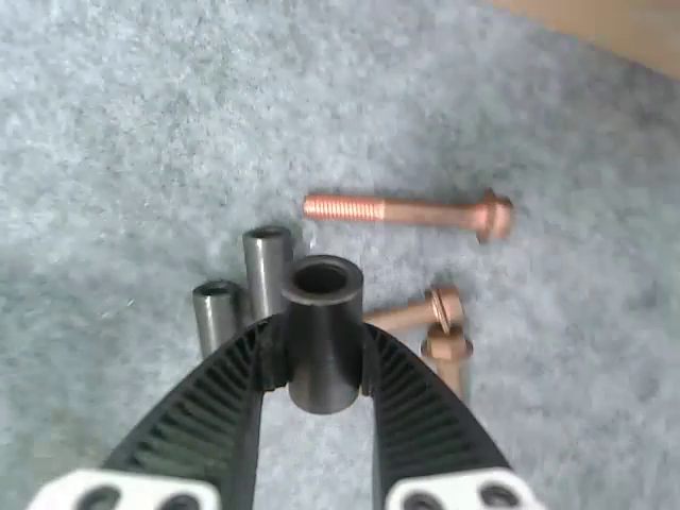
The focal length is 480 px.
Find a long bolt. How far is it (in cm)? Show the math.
Location: (487, 217)
Opposite edges: (347, 220), (512, 214)
Size in the image = √((512 - 347)² + (220 - 214)²) = 165 px
Physical size ≈ 5.9 cm
Distance from the camera = focal length · physical size / size in the image = 480 · 5.9 / 165 = 17.2 cm
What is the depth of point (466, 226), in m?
0.173
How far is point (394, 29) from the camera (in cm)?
16.2
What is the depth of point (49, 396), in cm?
21.3
